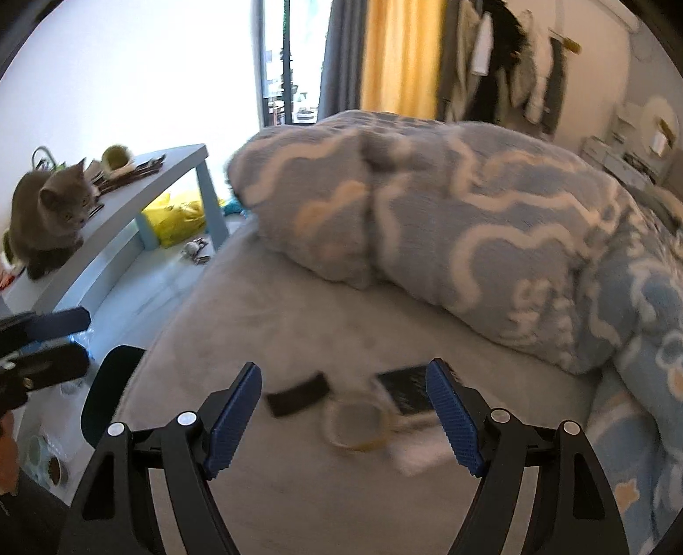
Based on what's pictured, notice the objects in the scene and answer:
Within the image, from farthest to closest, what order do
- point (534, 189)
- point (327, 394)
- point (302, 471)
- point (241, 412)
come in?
1. point (534, 189)
2. point (327, 394)
3. point (302, 471)
4. point (241, 412)

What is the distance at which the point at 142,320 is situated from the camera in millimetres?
765

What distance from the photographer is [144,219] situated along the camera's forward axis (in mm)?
947

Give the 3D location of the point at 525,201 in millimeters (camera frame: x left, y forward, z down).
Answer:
(-189, 223, -81)

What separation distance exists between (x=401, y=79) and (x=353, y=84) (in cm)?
31.0

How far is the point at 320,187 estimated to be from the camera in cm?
22.5

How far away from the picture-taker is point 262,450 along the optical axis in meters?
0.163

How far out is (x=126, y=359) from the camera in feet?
1.294

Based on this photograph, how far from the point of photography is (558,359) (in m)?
0.224

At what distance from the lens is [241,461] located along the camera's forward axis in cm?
15.4

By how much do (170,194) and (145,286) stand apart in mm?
462

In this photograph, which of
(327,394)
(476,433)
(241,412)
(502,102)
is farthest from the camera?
(502,102)

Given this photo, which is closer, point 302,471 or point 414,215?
point 302,471

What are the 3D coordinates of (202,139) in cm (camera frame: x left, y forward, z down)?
(87.3, 137.5, -88.3)

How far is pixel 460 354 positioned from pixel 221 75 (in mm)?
2001

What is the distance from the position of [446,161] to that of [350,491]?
0.306 meters

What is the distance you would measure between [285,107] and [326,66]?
72.5 cm

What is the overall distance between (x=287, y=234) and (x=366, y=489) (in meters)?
0.223

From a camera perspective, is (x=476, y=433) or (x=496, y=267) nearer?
(x=476, y=433)

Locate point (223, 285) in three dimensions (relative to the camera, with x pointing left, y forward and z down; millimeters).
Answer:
(134, 284, 8)

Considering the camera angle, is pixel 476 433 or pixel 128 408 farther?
pixel 128 408

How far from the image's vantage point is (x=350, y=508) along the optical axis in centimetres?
13.6

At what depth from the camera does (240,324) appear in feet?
0.805
